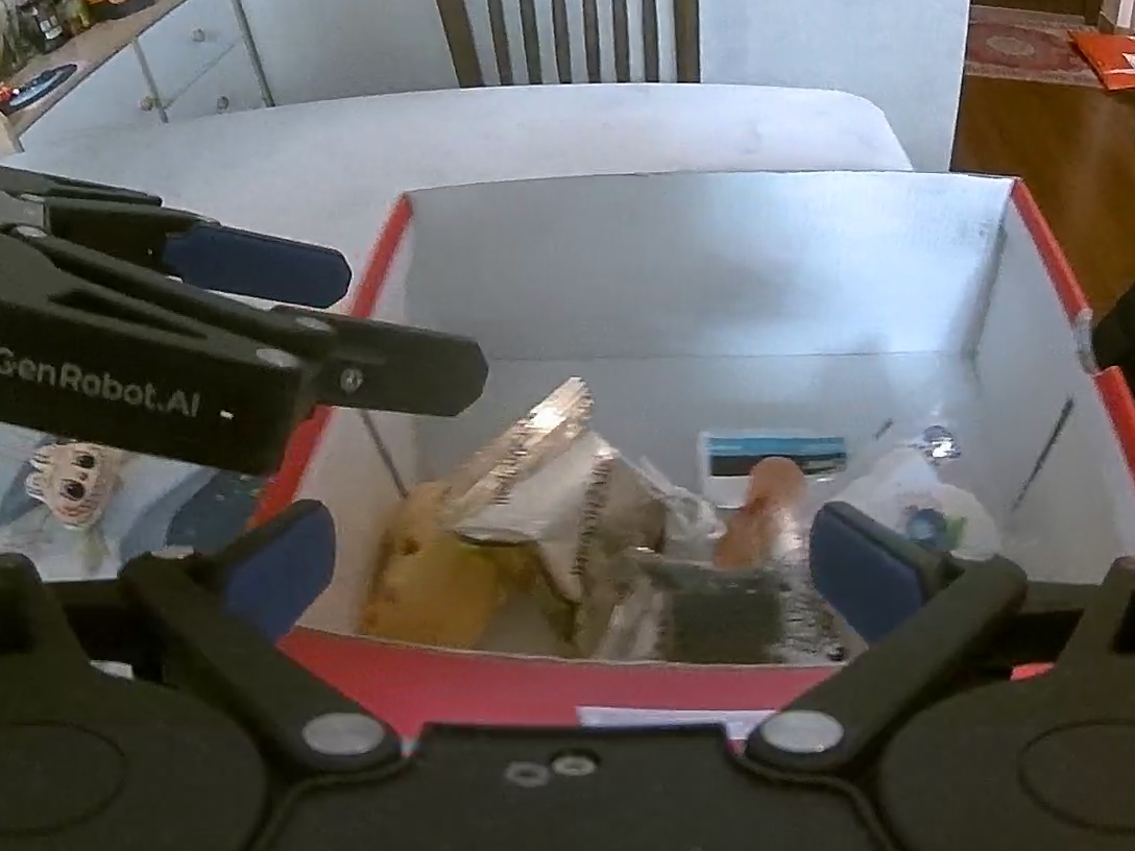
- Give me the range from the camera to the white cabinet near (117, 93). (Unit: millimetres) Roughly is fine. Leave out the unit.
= 997
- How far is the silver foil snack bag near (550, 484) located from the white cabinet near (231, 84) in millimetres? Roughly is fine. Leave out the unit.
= 1307
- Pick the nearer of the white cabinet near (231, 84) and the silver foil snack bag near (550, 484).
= silver foil snack bag
